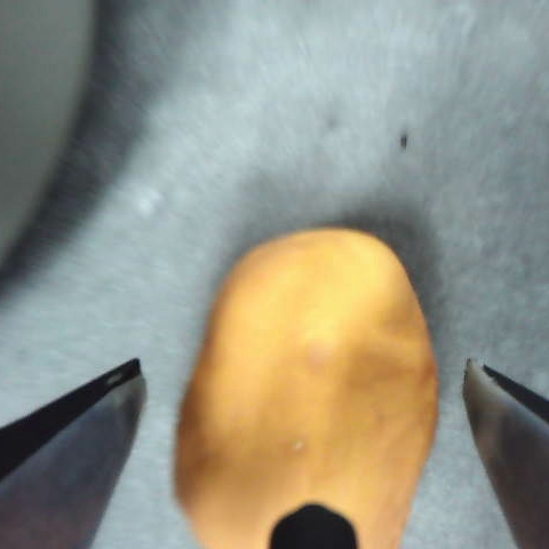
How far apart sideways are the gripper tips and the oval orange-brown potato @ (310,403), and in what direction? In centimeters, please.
0.1 cm right
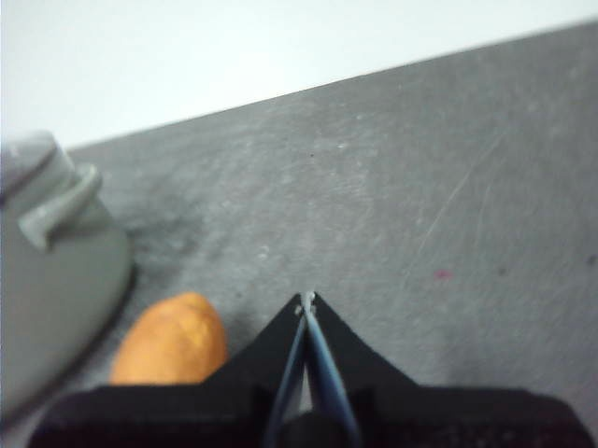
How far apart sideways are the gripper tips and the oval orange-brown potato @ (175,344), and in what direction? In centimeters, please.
6.8 cm left
